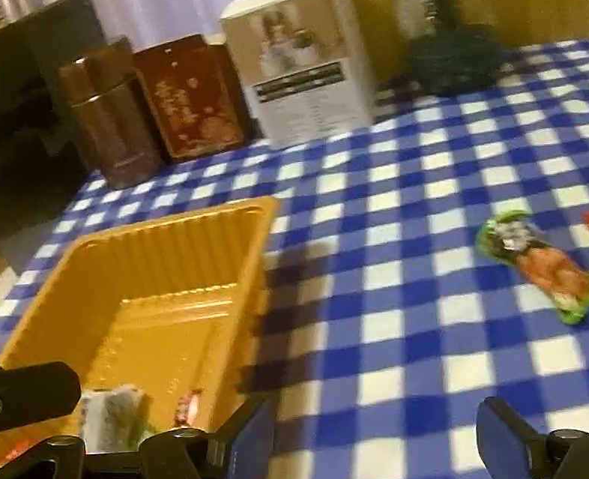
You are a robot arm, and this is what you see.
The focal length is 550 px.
### I'd like the distance from the camera to the surface at x=39, y=316. Give it in millimeters. Answer in JSON.
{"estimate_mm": 443}

### From the camera, how far is the surface at x=385, y=476 (millimeters)? Answer in JSON.
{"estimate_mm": 284}

### Is the camera closer to the surface at x=237, y=346 than to the surface at x=318, y=296? Answer in JSON.
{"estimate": true}

